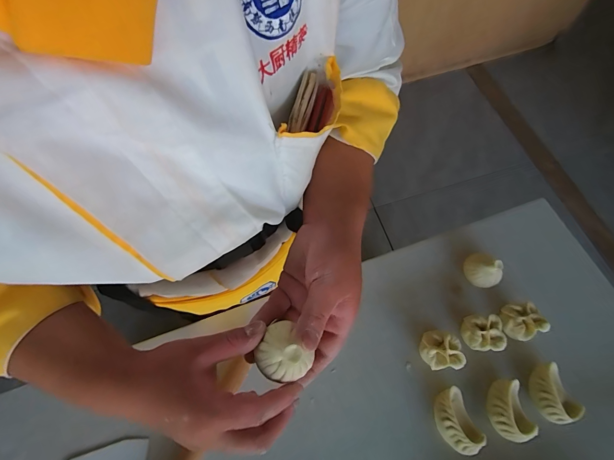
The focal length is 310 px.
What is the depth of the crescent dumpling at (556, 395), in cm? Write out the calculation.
Edge pixels: (536, 366), (573, 422)
Actual span ≈ 8.3 cm
Apparent span = √((573 − 536)² + (422 − 366)²) = 67 px
Distance from the camera = focal length × actual span ÷ apparent span = 310 × 8.3 ÷ 67 = 38.4 cm
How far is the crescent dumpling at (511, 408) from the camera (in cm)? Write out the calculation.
Edge pixels: (495, 380), (522, 442)
Actual span ≈ 8.2 cm
Apparent span = √((522 − 495)² + (442 − 380)²) = 68 px
Distance from the camera = focal length × actual span ÷ apparent span = 310 × 8.2 ÷ 68 = 37.4 cm
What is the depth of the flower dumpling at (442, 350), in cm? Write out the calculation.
Edge pixels: (419, 355), (464, 355)
Actual span ≈ 5.8 cm
Apparent span = 464 − 419 = 45 px
Distance from the camera = focal length × actual span ÷ apparent span = 310 × 5.8 ÷ 45 = 40.0 cm
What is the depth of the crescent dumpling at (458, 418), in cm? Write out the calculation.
Edge pixels: (439, 393), (474, 455)
Actual span ≈ 8.6 cm
Apparent span = √((474 − 439)² + (455 − 393)²) = 71 px
Distance from the camera = focal length × actual span ÷ apparent span = 310 × 8.6 ÷ 71 = 37.5 cm
